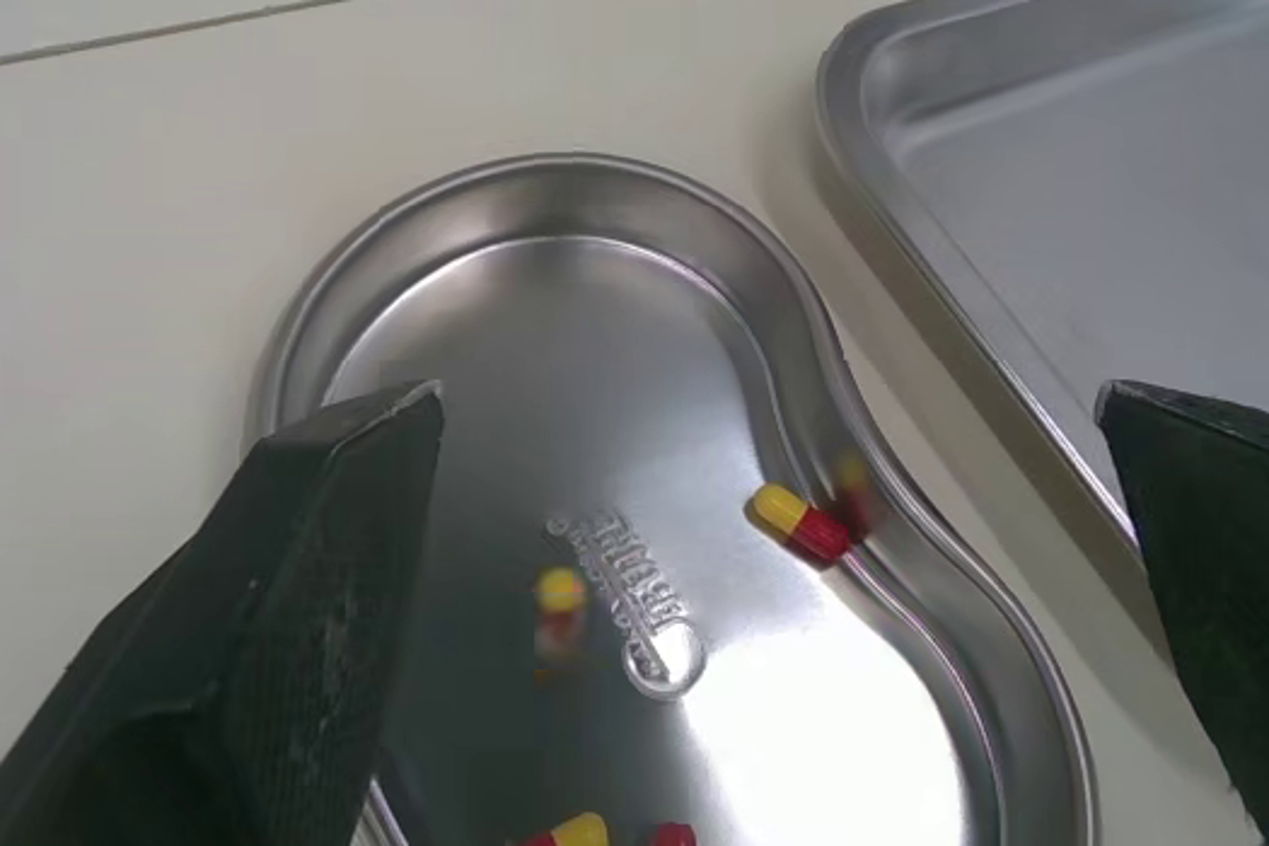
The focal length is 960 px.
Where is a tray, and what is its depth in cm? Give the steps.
Pixel: (859, 726)
Endpoints: (673, 175), (673, 820)
Size in the image = 820 - 175 = 645 px
Real size ~ 12.1 cm
Distance = focal length * real size / size in the image = 960 * 12.1 / 645 = 18.0 cm
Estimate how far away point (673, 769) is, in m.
0.16
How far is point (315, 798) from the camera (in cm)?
6.8
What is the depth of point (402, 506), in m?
0.09
